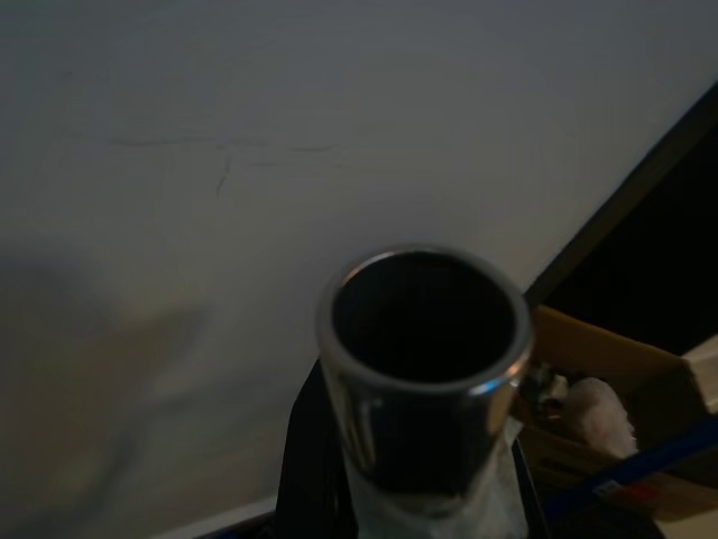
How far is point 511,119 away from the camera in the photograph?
30.2 cm

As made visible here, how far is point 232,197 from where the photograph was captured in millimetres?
227

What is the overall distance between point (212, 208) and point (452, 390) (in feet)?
0.600

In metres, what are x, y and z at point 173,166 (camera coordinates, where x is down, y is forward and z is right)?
(-0.047, 0.196, -0.083)

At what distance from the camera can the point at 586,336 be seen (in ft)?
2.865

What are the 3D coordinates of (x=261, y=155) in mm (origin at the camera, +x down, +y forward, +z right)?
(-58, 218, -49)

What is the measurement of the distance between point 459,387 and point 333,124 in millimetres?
181

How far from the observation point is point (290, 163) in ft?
0.756

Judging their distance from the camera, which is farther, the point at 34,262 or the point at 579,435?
the point at 579,435

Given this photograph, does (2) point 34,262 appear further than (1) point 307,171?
No

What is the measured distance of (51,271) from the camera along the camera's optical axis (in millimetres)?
203

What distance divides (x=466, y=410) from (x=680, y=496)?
1.003m

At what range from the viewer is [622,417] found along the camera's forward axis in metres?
0.845

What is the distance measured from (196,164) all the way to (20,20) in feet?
0.261

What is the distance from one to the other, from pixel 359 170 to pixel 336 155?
23mm

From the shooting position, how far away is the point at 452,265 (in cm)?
6.8

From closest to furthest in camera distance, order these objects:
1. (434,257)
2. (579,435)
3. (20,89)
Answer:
(434,257) < (20,89) < (579,435)

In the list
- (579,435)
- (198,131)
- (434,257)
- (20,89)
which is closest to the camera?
(434,257)

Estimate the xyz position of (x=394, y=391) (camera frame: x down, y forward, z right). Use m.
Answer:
(0.021, 0.080, 0.006)

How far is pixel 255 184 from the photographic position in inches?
9.04

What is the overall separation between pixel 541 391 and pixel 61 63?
0.926m

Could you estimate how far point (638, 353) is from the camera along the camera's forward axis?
882 mm

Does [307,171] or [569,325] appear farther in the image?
[569,325]
